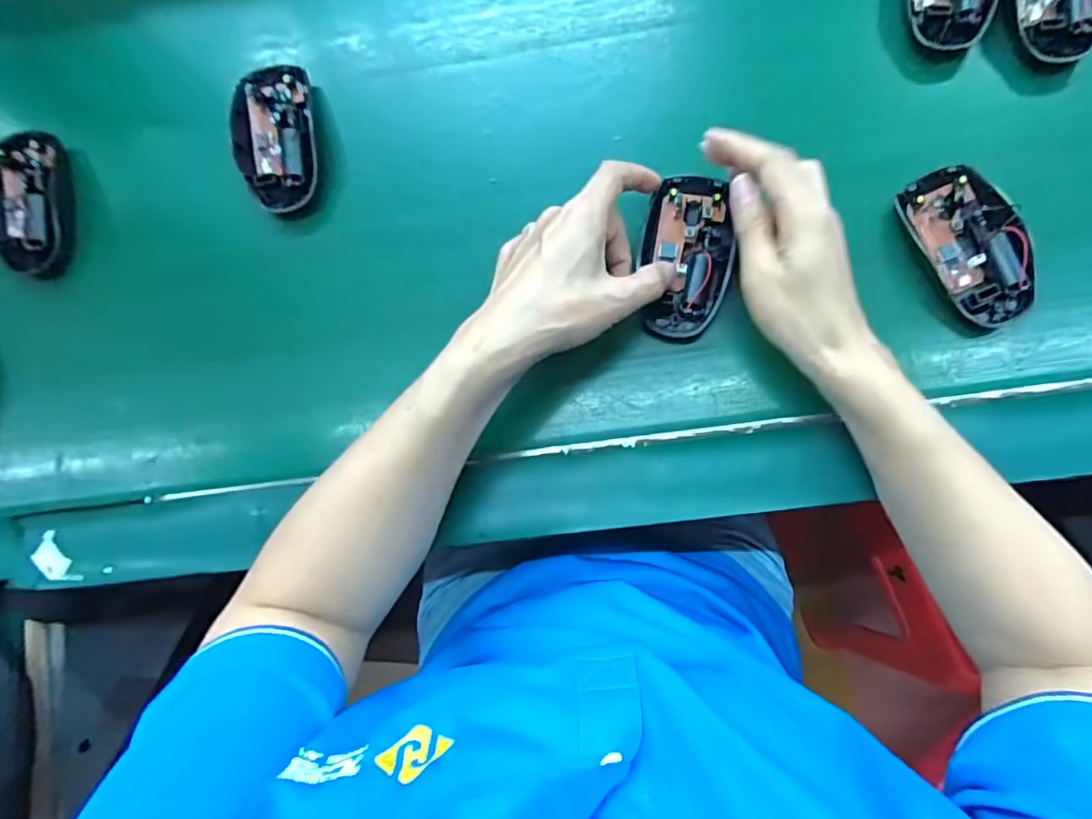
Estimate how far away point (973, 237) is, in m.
0.333
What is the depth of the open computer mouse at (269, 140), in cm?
39.6
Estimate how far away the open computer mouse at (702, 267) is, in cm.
36.3
